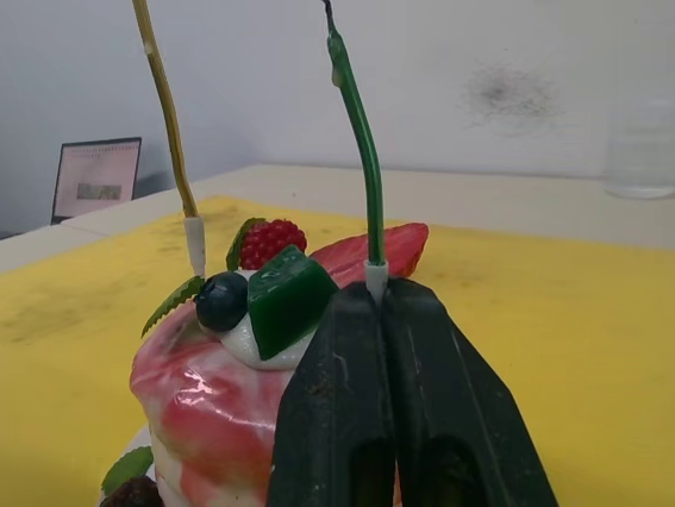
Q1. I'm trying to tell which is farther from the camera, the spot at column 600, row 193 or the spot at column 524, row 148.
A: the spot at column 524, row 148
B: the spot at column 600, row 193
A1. A

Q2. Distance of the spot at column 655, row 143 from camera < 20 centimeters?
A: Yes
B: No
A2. B

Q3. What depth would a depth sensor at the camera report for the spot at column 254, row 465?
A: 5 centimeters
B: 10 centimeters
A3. B

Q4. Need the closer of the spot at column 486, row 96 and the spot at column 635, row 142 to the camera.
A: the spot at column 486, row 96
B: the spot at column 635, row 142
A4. B

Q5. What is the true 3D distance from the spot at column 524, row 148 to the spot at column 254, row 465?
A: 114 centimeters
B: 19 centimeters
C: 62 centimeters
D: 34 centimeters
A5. C

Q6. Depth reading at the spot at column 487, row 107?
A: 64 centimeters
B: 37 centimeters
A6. A

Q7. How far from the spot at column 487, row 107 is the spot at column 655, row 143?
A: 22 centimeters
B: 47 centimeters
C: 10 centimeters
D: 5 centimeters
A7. A

